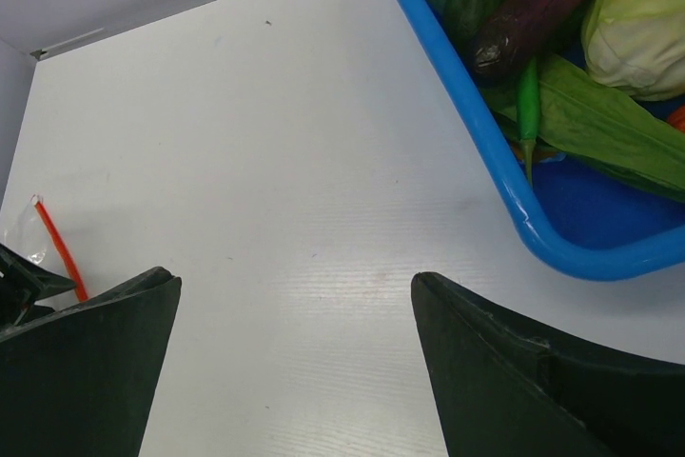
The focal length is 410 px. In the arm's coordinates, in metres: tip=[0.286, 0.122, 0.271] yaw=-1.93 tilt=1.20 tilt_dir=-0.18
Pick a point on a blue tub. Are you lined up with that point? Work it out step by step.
Blue tub: pixel (607, 232)
Where the gripper would land, going straight down: (419, 319)
Offset right in the picture ≈ 0.156 m
Offset up in the picture ≈ 0.064 m
Picture right, in the arm's axes = (cos(yaw), sin(yaw)) = (cos(-1.93), sin(-1.93)) = (-0.352, -0.936)
Picture up, in the arm's axes = (-sin(yaw), cos(yaw)) = (0.936, -0.352)
Move = offset right × picture right + offset up × picture up = 0.156 × (-0.352, -0.936) + 0.064 × (0.936, -0.352) = (0.005, -0.169) m
Goal = tip + move = (0.286, 0.122) + (0.005, -0.169) = (0.291, -0.047) m
Length of the move = √(0.005² + (-0.169)²) = 0.169 m
Lined up (within 0.02 m)? 0.169 ≥ 0.02, so no
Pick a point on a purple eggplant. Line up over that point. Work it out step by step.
Purple eggplant: pixel (518, 29)
Where the gripper would land, going straight down: (419, 319)
Offset right in the picture ≈ 0.104 m
Offset up in the picture ≈ 0.192 m
Picture right, in the arm's axes = (cos(yaw), sin(yaw)) = (cos(-1.93), sin(-1.93)) = (-0.352, -0.936)
Picture up, in the arm's axes = (-sin(yaw), cos(yaw)) = (0.936, -0.352)
Move = offset right × picture right + offset up × picture up = 0.104 × (-0.352, -0.936) + 0.192 × (0.936, -0.352) = (0.143, -0.165) m
Goal = tip + move = (0.286, 0.122) + (0.143, -0.165) = (0.429, -0.043) m
Length of the move = √(0.143² + (-0.165)²) = 0.218 m
Lined up to begin with (within 0.02 m)? 0.218 ≥ 0.02, so no
